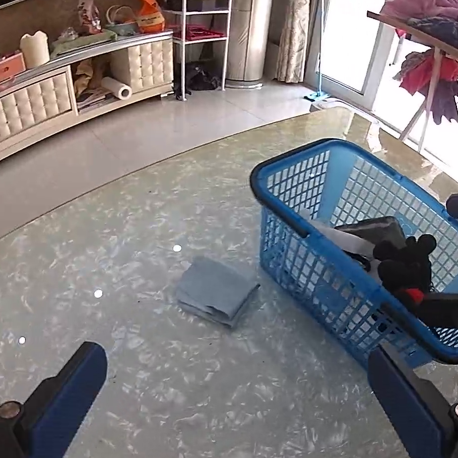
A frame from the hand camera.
To slide the clothes rack @ (438, 43) away from the centre of the photo, which side of it should you push on, right or left?
left
Say someone nudges the clothes rack @ (438, 43) straight away from the middle of the picture. Would it slide right or left?
right
